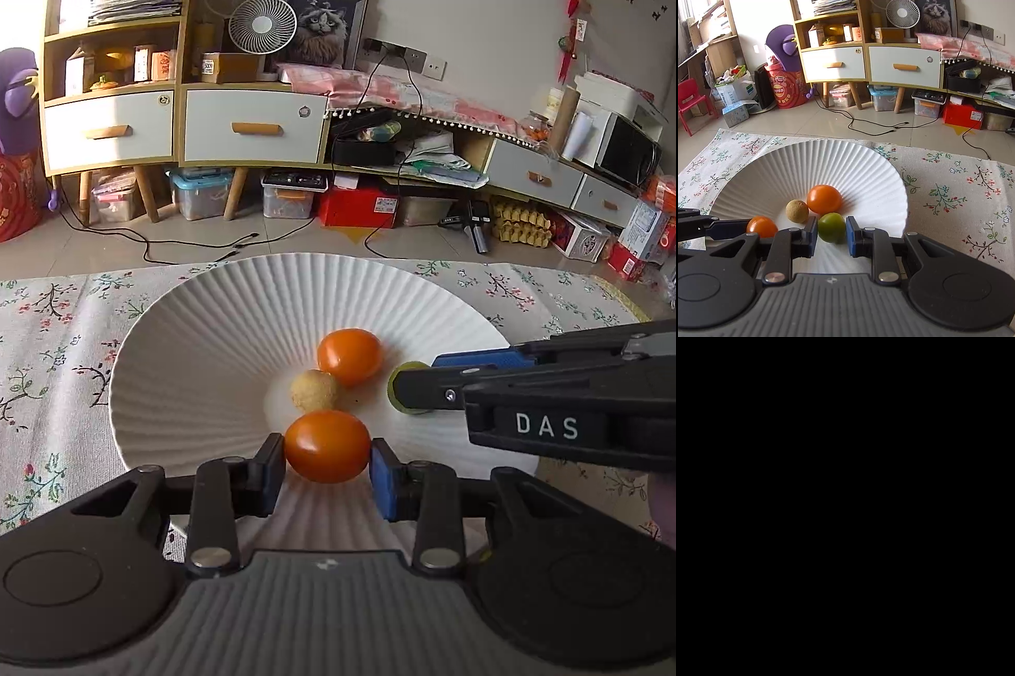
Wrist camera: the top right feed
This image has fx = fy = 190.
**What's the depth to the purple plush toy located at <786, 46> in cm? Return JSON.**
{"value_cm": 96.7}

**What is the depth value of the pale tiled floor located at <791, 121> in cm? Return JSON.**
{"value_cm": 111.9}

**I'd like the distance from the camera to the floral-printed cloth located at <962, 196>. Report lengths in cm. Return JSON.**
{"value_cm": 20.4}

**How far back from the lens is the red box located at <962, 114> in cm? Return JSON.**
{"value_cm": 85.7}

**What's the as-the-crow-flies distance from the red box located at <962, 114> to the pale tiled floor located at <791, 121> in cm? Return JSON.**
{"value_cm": 98.1}

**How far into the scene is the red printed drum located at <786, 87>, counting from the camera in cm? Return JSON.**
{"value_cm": 117.1}

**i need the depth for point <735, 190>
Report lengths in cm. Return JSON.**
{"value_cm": 20.7}

